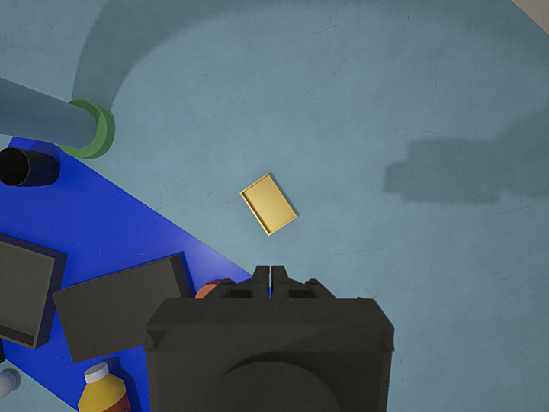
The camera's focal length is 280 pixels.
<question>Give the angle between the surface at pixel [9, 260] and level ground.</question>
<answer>0°</answer>
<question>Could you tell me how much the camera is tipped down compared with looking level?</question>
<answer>84°</answer>
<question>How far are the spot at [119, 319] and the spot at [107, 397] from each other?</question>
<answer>0.112 m</answer>
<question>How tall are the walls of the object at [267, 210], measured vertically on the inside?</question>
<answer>0.008 m</answer>
